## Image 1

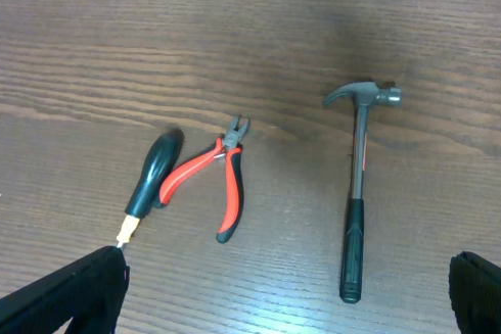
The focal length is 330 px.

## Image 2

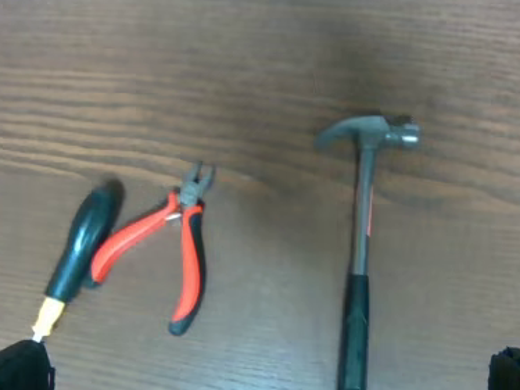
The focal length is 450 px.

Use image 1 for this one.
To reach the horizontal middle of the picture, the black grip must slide left.
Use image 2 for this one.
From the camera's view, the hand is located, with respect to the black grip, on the left.
